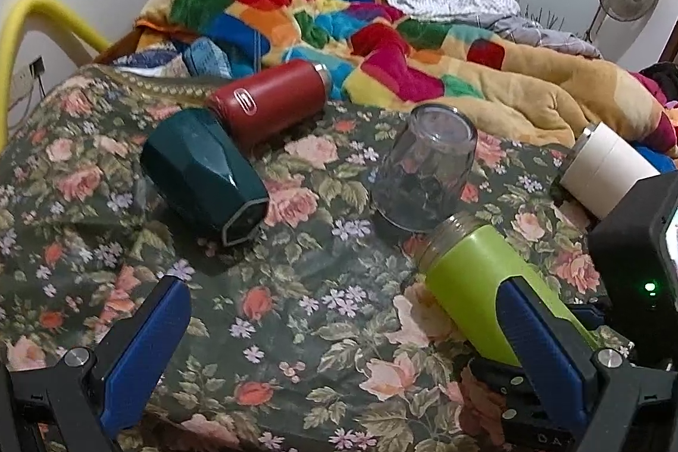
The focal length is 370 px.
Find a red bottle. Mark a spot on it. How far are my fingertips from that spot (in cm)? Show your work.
Where the fingertips would meet: at (343, 271), depth: about 13.1 cm
Red bottle: at (261, 105), depth: about 29.6 cm
Forward = object depth - fingertip depth = 29.6 - 13.1 = 16.5 cm
Right of the fingertips: about -6.8 cm
Down from the fingertips: about -9.4 cm
Straight-line distance = sqrt(forward^2 + right^2 + down^2) = sqrt(16.5^2 + (-6.8)^2 + (-9.4)^2) = 20.2 cm
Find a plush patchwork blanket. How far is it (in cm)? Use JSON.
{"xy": [268, 3], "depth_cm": 64.7}
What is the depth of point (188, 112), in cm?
24.2
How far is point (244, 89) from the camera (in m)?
0.294
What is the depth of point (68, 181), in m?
0.296
